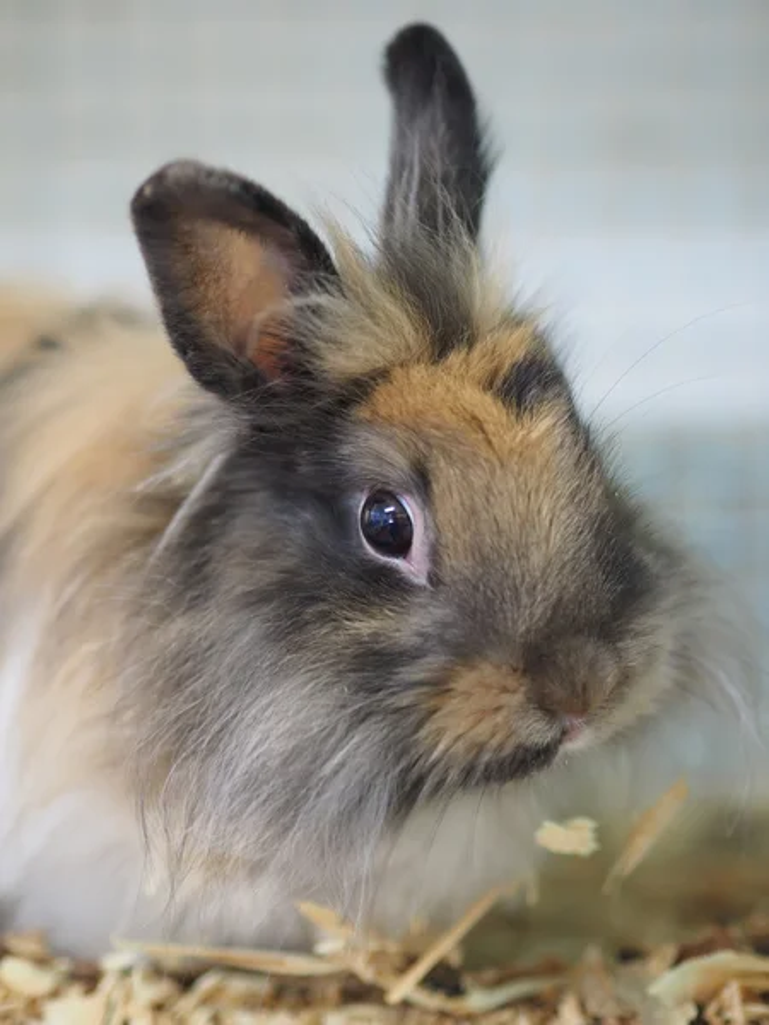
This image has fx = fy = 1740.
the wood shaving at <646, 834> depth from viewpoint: 30 cm
